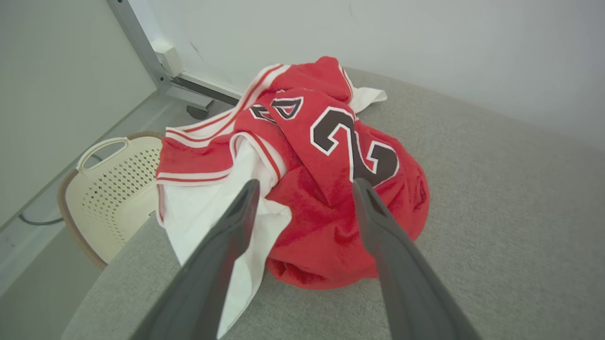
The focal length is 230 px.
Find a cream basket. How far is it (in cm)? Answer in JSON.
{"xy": [109, 189], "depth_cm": 54.7}
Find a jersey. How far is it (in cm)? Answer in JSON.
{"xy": [331, 212], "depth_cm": 18.2}
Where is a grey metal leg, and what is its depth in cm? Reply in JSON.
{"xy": [141, 47], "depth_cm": 63.3}
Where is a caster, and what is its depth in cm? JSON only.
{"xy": [195, 112], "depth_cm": 75.3}
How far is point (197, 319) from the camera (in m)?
0.057
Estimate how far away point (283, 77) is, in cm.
22.7
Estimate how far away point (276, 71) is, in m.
0.229
